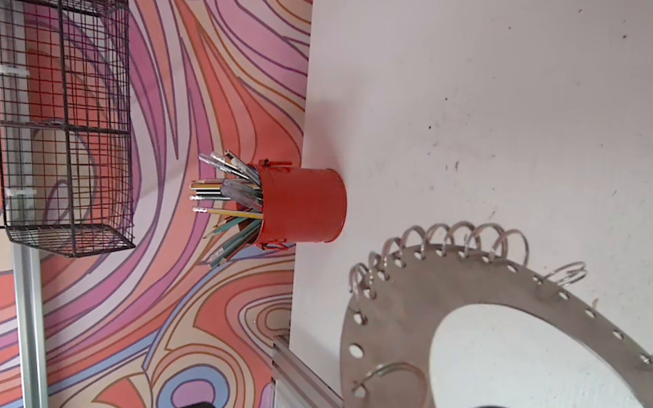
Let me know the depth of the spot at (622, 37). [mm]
333
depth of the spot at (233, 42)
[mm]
691
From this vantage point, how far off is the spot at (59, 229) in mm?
571
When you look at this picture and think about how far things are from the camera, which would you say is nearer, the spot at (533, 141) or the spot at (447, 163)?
spot at (533, 141)
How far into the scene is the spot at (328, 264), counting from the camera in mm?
634
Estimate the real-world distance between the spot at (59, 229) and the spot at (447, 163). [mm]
471
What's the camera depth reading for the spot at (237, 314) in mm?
733
